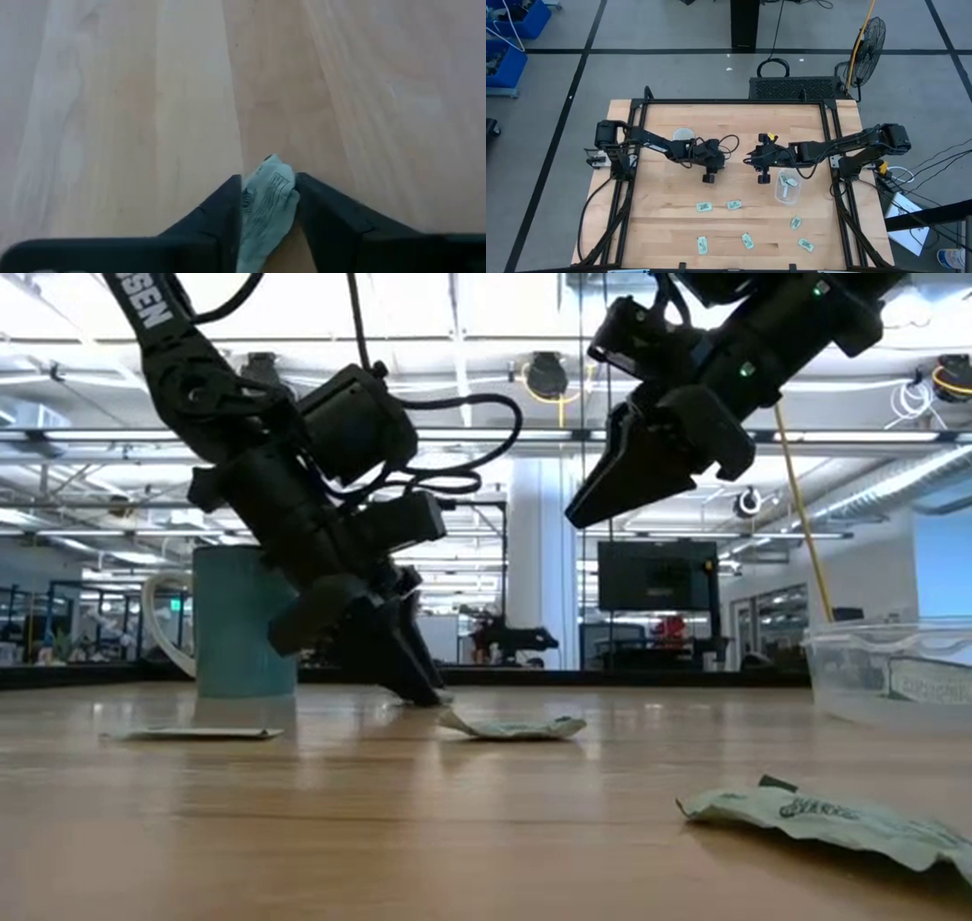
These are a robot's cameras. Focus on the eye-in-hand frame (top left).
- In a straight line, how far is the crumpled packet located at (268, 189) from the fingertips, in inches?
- 0.7 inches
